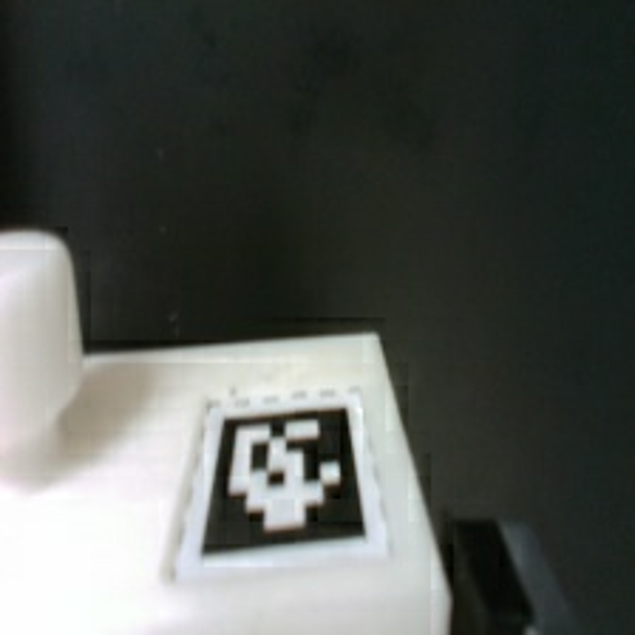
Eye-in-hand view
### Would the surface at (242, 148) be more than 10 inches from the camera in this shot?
no

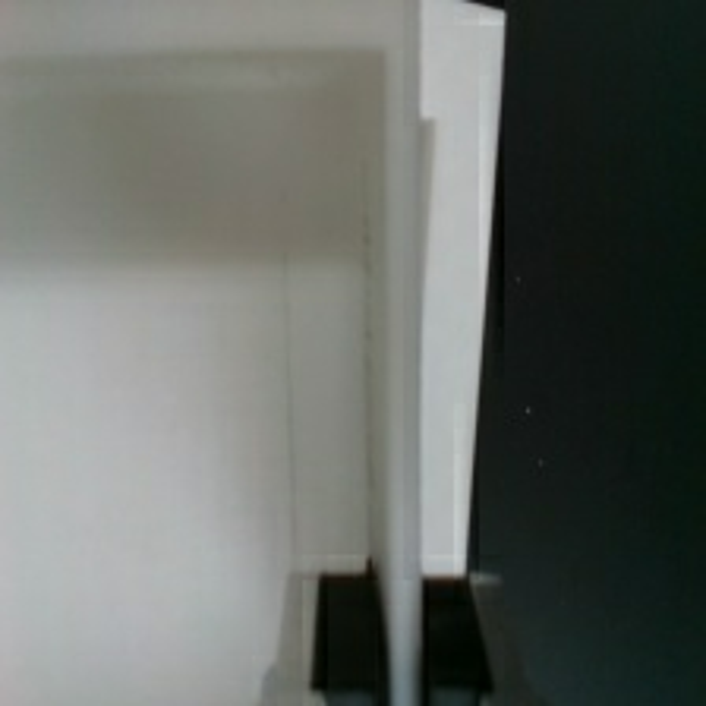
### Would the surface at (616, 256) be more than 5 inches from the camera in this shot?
yes

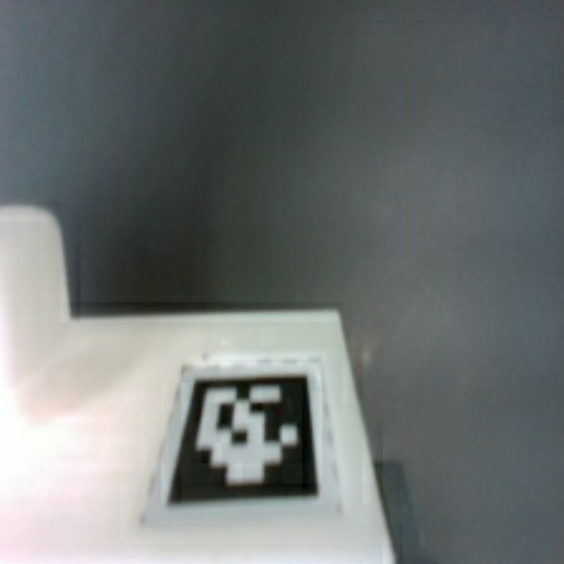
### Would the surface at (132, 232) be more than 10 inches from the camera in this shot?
no

